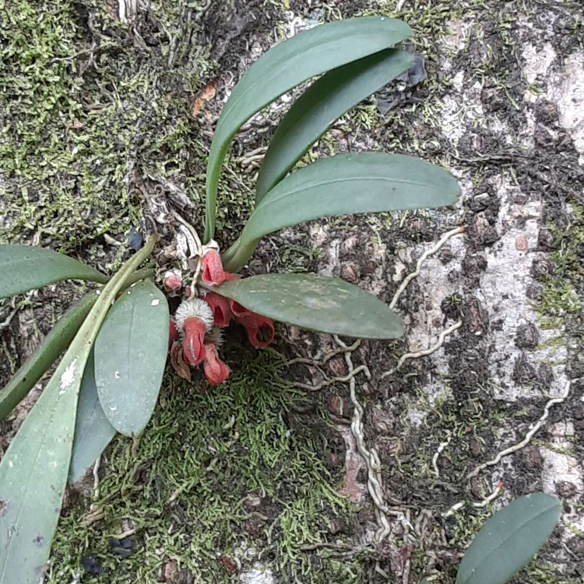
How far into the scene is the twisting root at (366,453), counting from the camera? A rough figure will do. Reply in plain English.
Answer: It's about 34 cm away.
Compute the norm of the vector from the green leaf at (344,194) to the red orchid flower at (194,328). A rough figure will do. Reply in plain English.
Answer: 7 cm
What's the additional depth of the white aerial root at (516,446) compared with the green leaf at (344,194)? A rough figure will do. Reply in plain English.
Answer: Looks like 5 cm.
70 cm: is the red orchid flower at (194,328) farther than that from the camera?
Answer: nope
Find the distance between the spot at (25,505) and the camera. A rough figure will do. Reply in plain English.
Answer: About 27 cm from the camera.
